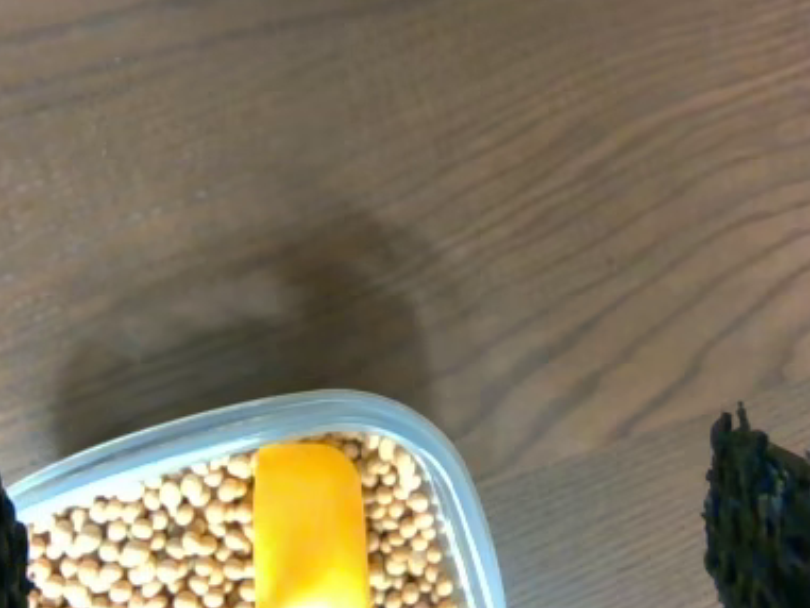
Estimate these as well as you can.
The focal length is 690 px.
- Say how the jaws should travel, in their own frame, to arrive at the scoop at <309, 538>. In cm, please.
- Move 0.8 centimeters left, 7.2 centimeters down and 6.6 centimeters forward.
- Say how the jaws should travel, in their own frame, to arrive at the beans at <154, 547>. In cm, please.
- Move 5.7 centimeters left, 9.5 centimeters down and 8.3 centimeters forward.
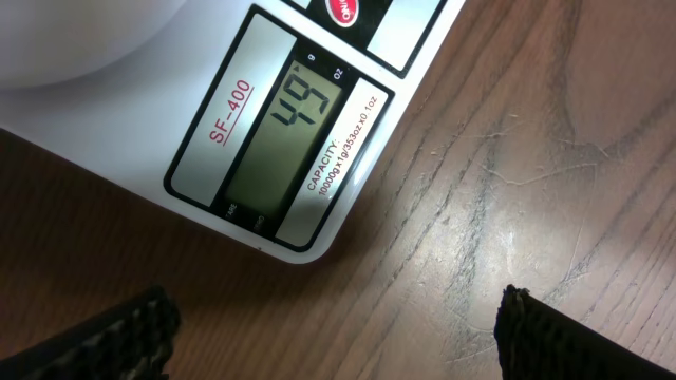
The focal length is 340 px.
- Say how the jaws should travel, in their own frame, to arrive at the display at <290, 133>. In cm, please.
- Move 1.7 centimeters left, 3.7 centimeters up and 4.8 centimeters forward.
